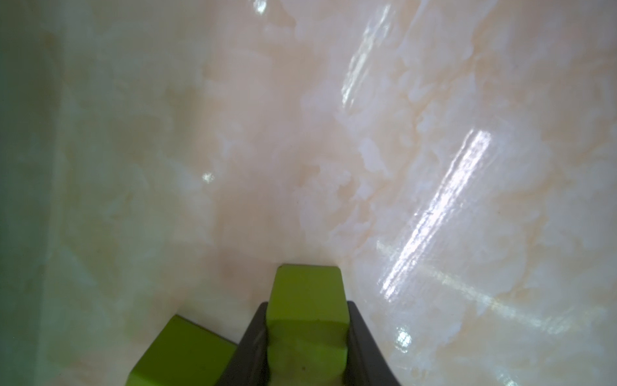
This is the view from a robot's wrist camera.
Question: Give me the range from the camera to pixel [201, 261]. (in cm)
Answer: Approximately 10.8 centimetres

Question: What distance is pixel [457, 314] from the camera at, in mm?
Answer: Approximately 107 millimetres

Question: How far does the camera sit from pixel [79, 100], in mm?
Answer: Approximately 90 millimetres

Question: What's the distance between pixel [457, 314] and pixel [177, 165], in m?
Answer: Approximately 0.146 metres

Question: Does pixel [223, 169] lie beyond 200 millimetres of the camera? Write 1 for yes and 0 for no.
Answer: 0

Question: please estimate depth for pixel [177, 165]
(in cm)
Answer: Approximately 9.5 centimetres

